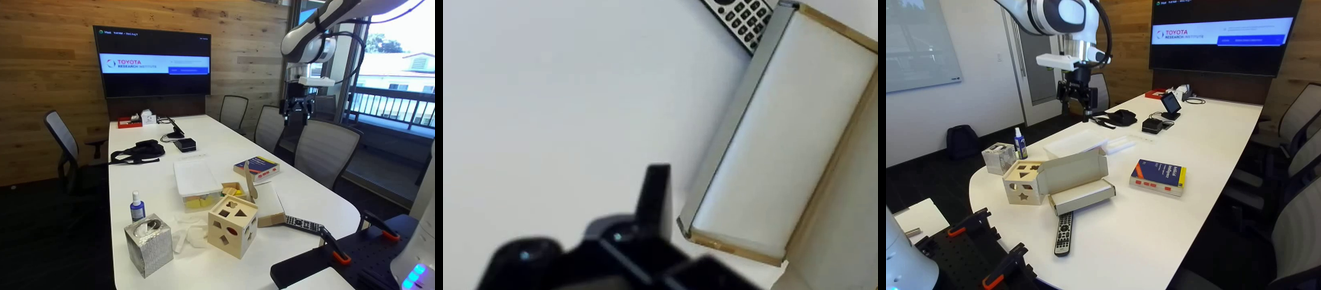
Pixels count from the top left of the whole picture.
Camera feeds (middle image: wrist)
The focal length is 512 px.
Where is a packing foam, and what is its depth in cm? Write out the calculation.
Location: (788, 135)
Endpoints: (733, 244), (838, 33)
Span in the image = sqrt((838 - 733)^2 + (244 - 33)^2) = 236 px
Actual span ≈ 24.6 cm
Depth = focal length * actual span / span in the image = 512 * 24.6 / 236 = 53.4 cm
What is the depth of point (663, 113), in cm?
57.2
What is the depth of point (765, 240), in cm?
55.6
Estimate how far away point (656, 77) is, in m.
0.56
